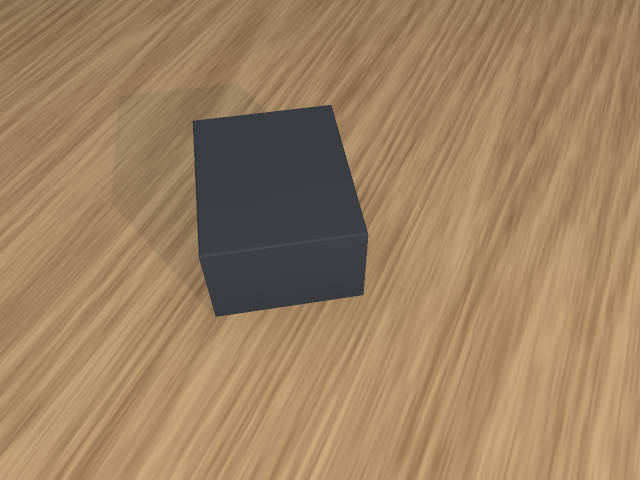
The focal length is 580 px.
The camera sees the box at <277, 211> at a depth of 0.248 m.
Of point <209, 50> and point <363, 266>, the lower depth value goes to point <363, 266>.
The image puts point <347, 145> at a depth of 0.342 m.
